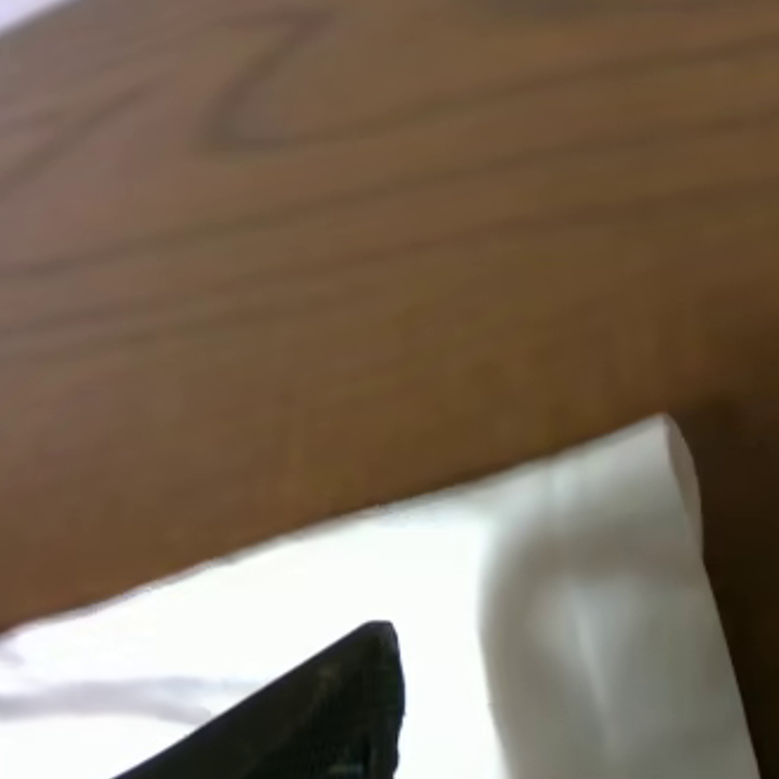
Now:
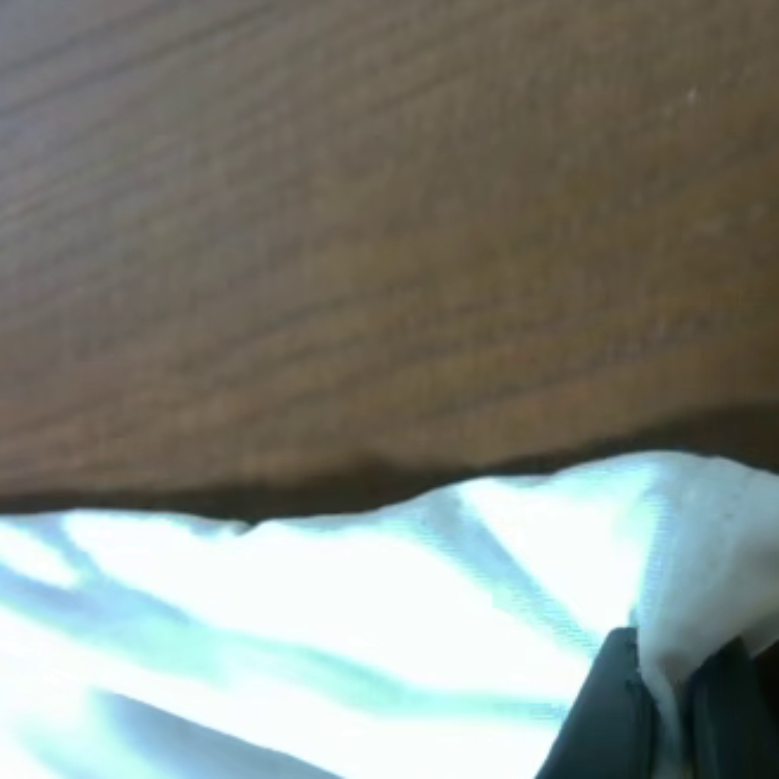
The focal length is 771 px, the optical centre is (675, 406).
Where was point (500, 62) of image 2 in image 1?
[452, 396]
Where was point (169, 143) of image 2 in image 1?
[172, 414]
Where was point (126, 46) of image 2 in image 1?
[156, 329]
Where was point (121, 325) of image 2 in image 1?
[90, 566]
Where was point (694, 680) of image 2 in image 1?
on the gripper
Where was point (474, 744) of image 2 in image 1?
out of view
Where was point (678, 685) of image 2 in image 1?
on the gripper
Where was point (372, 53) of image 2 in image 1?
[354, 371]
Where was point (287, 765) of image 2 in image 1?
out of view
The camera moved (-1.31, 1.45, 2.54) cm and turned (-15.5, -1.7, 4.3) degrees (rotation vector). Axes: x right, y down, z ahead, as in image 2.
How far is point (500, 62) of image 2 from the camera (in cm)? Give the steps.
Match in image 1: (452, 396)
Lens distortion: small
Corrected for the turn = (452, 396) rotated by (15.5, 1.7, -4.3) degrees = (461, 199)
Shift in y = 199 - 62 = 137 px
Pixels from centre = 199 - 406 = -207 px
Depth = (focal length × move down - pixels from centre × move ahead) / shift = (771 × 1.45 - (-207) × 2.54) / 137 = (1117.95 - (-525.78)) / 137 = 1643.73 / 137 = 12.0 cm
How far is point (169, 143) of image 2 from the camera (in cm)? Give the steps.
Match in image 1: (172, 414)
Lens distortion: small
Corrected for the turn = (172, 414) rotated by (15.5, 1.7, -4.3) degrees = (185, 241)
Shift in y = 241 - 143 = 98 px
Pixels from centre = 241 - 406 = -165 px
Depth = (focal length × move down - pixels from centre × move ahead) / shift = (771 × 1.45 - (-165) × 2.54) / 98 = (1117.95 - (-419.1)) / 98 = 1537.05 / 98 = 15.7 cm
